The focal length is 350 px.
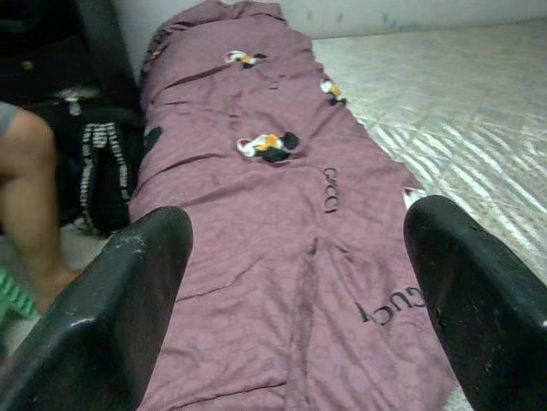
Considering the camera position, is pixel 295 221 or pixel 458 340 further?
pixel 295 221

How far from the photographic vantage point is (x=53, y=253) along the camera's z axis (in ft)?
2.691

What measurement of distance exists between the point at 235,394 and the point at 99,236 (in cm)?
90.2

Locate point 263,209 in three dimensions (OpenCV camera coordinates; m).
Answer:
(-0.020, 0.007, 0.555)

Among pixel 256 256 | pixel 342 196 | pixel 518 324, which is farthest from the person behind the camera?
pixel 342 196

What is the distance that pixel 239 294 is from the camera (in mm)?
434

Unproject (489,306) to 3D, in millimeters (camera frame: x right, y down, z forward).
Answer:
(39, 19, 64)

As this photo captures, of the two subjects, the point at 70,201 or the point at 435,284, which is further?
the point at 70,201

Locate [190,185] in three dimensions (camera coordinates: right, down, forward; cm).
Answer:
(-15.1, -3.4, 61.2)

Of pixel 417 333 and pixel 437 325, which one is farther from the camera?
pixel 417 333

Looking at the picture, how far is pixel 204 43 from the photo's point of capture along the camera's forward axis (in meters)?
1.037

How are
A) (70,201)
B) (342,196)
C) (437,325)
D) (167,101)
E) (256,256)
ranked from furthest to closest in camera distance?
(70,201)
(167,101)
(342,196)
(256,256)
(437,325)

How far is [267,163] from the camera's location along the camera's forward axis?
645 millimetres

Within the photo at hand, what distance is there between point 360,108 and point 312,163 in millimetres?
319

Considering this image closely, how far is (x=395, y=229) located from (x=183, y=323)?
321mm

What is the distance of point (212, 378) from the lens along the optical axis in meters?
0.363

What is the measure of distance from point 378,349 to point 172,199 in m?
0.400

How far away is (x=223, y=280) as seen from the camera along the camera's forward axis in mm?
452

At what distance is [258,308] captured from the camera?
419mm

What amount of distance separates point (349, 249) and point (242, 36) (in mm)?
859

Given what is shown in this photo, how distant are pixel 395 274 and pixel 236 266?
202 mm

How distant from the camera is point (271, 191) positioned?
1.919 feet

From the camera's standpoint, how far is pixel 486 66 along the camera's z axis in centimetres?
105.4
